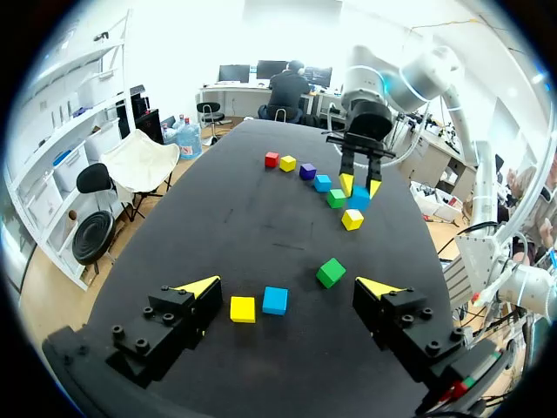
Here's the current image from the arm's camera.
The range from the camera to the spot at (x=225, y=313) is 22.0 cm.
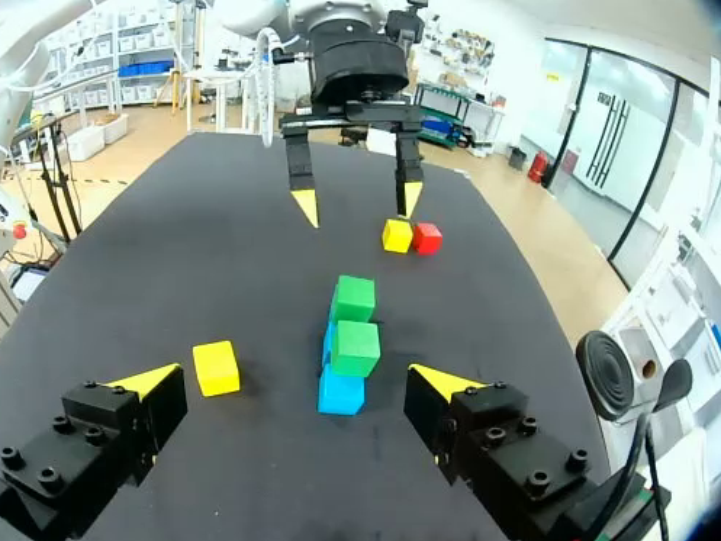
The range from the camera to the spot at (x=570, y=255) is 239.9 cm.
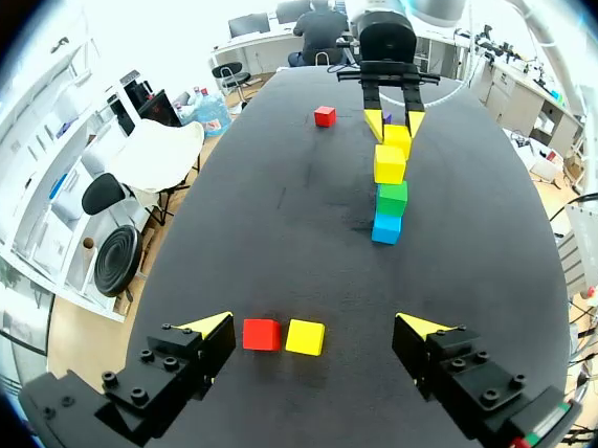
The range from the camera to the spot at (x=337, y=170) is 33.0 cm.
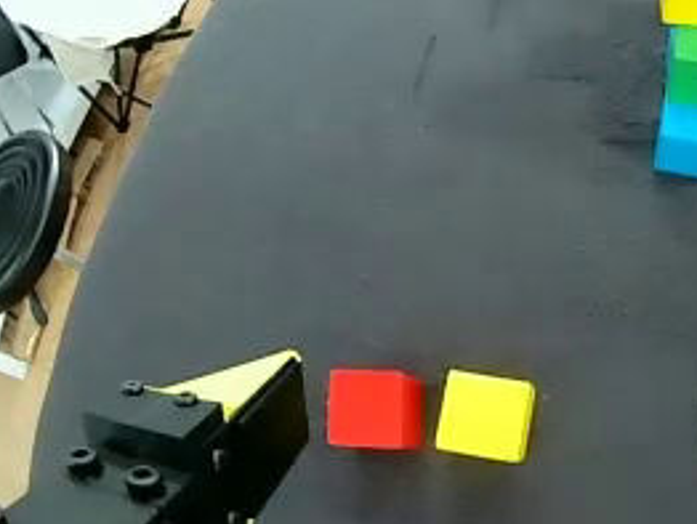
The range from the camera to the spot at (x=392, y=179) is 27.9 cm.
